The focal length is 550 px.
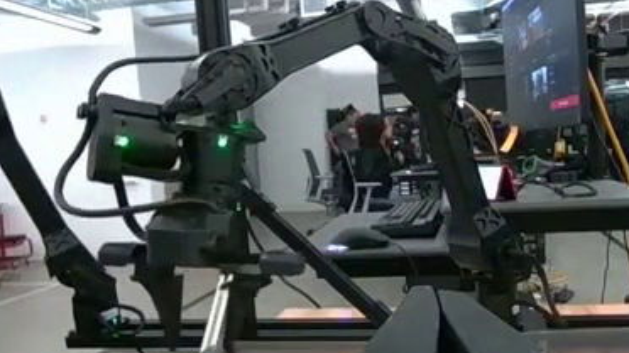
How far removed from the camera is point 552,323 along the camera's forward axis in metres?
0.712

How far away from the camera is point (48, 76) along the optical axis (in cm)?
562.1

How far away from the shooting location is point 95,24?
18.409 feet

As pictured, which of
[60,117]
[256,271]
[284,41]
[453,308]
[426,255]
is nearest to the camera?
[453,308]

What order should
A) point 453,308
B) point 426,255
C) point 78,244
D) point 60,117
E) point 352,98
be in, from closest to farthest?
point 453,308, point 78,244, point 426,255, point 352,98, point 60,117

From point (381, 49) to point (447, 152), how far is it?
149 millimetres

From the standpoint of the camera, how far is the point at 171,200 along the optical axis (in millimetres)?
505

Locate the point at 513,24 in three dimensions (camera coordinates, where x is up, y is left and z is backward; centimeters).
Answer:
(39.4, -51.5, -138.9)

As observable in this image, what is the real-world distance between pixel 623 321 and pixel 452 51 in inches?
17.25

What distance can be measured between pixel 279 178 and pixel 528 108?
3768mm

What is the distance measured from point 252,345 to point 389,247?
1.327 feet

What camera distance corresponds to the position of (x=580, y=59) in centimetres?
97.2

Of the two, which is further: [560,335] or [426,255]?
[426,255]

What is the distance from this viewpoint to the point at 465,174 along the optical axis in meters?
0.669

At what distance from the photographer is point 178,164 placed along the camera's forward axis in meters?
0.516

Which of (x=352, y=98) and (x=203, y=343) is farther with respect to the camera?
(x=352, y=98)

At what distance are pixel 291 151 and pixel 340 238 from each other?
12.652 ft

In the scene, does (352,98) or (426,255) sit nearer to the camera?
(426,255)

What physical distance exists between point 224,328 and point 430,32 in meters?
0.468

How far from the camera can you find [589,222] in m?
1.001

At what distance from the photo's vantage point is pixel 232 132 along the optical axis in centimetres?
52.7

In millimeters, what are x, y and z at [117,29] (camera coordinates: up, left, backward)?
(1403, 1863, -5662)

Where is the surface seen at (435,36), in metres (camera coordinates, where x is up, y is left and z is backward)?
(0.161, -0.140, -0.628)
